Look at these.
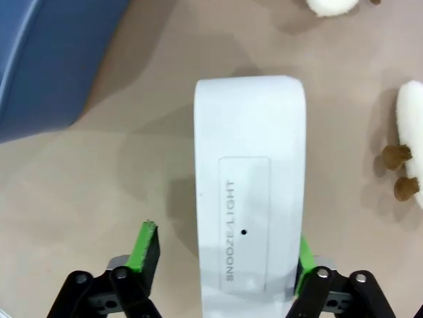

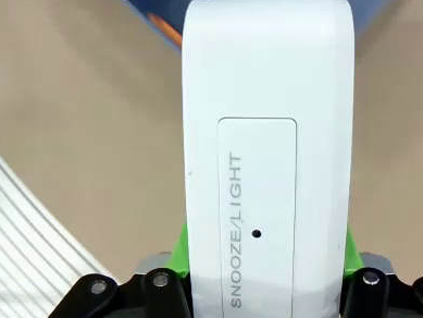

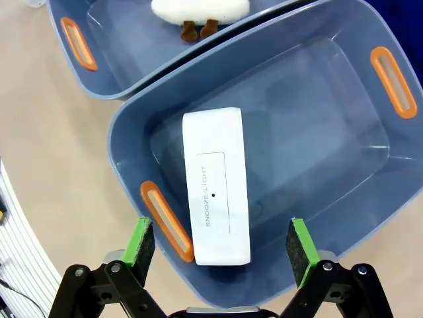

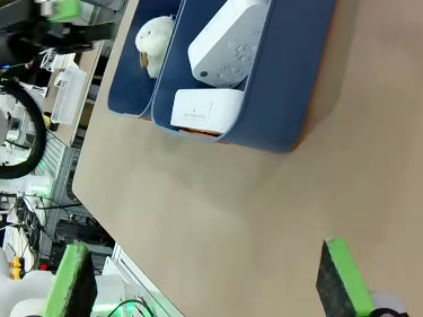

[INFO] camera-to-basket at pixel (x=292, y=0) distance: 0.383 m
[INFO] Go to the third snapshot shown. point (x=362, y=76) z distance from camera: 0.234 m
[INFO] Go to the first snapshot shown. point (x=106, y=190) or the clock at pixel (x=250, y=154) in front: The clock at pixel (x=250, y=154)
